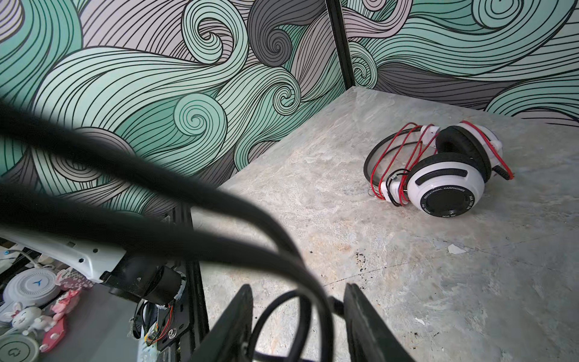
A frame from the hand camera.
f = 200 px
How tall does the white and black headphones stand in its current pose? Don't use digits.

one hundred millimetres

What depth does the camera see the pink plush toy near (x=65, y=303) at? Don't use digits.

five hundred twenty-six millimetres

